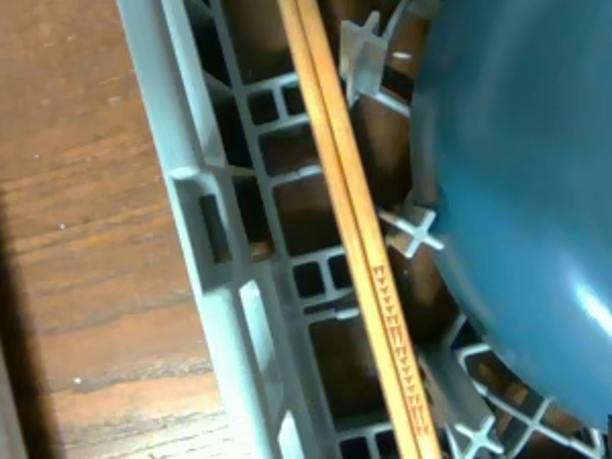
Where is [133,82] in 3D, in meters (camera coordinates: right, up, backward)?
(-0.071, 0.061, -0.267)

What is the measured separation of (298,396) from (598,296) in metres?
0.096

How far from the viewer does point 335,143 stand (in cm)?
24.0

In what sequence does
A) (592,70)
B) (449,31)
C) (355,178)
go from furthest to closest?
(355,178)
(449,31)
(592,70)

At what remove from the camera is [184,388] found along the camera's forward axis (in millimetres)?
271

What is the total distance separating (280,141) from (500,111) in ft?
0.335

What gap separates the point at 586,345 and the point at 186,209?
0.107 metres

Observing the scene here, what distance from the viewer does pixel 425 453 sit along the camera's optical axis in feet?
0.790

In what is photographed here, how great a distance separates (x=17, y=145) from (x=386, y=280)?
0.162 m

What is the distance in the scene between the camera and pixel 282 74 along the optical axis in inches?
10.19

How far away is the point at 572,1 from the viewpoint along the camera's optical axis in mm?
163

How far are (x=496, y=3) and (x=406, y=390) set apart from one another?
0.450 feet

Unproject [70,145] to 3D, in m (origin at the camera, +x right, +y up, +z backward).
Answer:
(-0.098, 0.035, -0.270)

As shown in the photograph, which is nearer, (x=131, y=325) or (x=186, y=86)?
(x=186, y=86)

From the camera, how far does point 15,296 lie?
0.897 feet

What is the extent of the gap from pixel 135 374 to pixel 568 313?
17.4 centimetres

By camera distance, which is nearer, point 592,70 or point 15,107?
point 592,70

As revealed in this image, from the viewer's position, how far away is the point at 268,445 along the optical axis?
0.170 metres

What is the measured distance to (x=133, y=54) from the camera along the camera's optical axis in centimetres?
16.7

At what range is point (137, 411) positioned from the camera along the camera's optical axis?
0.895 ft

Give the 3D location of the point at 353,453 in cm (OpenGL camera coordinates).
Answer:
(1.7, -8.3, -25.4)

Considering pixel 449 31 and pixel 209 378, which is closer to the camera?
pixel 449 31

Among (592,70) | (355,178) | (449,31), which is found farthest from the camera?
(355,178)
